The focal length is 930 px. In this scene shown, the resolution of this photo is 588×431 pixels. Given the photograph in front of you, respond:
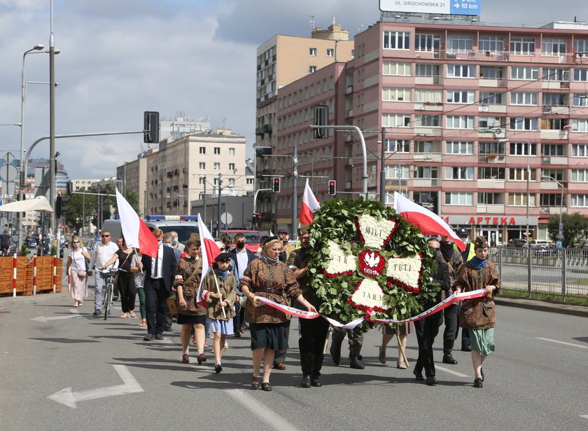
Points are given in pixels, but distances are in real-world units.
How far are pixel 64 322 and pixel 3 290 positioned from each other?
6.79 metres

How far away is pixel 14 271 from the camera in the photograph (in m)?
25.5

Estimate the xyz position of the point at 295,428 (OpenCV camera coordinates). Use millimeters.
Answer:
(15, 1837, 8070)

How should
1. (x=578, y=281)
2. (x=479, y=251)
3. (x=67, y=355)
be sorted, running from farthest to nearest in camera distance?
(x=578, y=281), (x=67, y=355), (x=479, y=251)

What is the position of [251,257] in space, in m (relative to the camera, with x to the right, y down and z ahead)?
(-0.75, 0.75, 16.66)

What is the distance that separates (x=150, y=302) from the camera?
15328 mm

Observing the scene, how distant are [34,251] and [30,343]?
57525mm

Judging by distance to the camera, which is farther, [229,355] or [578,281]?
[578,281]

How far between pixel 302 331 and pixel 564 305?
1550cm

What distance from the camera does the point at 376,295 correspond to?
11031 millimetres

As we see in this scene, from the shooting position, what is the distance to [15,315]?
2106 centimetres

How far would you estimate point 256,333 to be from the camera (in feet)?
34.3

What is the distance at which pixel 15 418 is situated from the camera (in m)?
8.56

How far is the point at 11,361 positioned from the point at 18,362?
0.39ft

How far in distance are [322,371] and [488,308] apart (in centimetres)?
240

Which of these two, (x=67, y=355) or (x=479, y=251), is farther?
(x=67, y=355)

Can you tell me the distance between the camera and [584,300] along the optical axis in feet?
79.7

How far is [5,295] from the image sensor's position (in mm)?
26016

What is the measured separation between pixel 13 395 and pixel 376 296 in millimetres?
4202

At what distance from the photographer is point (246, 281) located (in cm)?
1063

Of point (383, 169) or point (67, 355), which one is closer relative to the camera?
point (67, 355)

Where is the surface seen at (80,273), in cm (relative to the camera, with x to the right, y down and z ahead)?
(-534, 146, 2342)

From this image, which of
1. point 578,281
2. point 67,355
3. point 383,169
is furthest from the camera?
point 383,169
